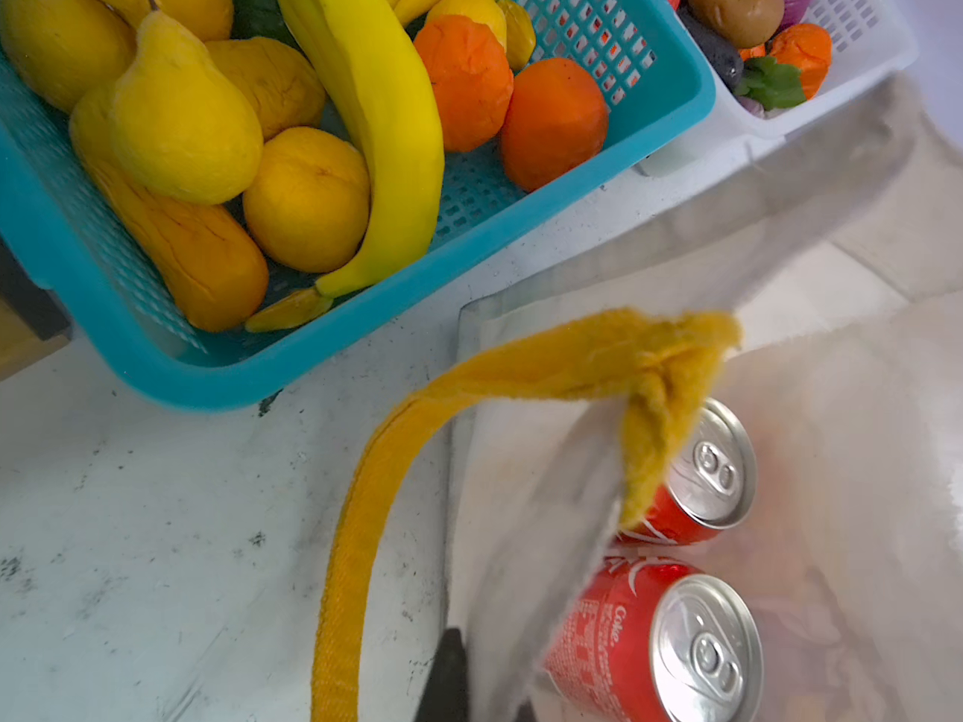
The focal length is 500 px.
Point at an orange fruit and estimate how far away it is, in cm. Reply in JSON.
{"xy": [558, 117], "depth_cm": 31.2}
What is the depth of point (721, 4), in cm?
43.4
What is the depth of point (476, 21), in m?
0.30
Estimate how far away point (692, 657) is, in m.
0.19
